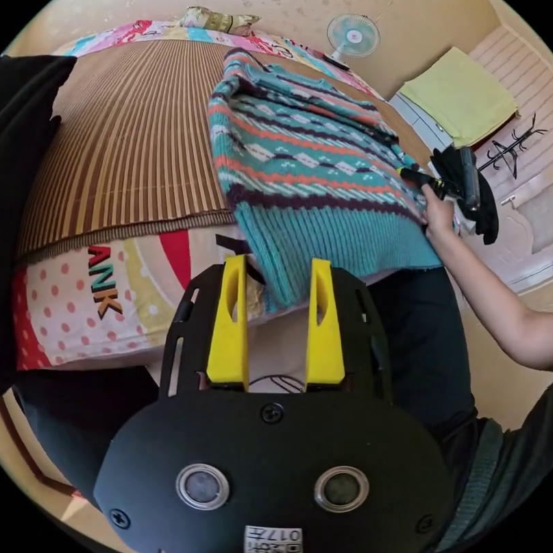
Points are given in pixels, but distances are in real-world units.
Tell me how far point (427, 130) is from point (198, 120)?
2185 millimetres

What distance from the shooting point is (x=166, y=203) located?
0.611ft

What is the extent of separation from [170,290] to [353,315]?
17.0cm

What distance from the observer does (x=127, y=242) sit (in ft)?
0.539

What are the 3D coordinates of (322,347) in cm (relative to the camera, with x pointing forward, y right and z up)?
(7.3, 1.8, -2.9)

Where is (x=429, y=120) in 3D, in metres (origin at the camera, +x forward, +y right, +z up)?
(1.094, 1.483, 1.484)

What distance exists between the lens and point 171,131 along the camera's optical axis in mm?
208

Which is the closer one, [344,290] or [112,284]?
[344,290]

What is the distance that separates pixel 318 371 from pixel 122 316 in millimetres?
194

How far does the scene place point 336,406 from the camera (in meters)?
0.049

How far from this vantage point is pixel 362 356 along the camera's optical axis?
6.9 centimetres

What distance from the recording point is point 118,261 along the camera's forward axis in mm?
157

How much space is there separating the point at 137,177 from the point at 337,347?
26.4 cm

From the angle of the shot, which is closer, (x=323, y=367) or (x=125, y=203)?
(x=323, y=367)

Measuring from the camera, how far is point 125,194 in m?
0.168

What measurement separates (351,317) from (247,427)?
0.063 metres

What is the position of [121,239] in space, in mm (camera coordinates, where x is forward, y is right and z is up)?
(162, -163, 36)

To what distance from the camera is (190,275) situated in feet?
0.620

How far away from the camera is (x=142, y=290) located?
167 millimetres

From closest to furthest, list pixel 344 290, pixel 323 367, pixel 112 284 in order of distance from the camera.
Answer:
pixel 323 367
pixel 344 290
pixel 112 284

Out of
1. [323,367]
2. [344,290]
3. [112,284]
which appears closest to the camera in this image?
[323,367]
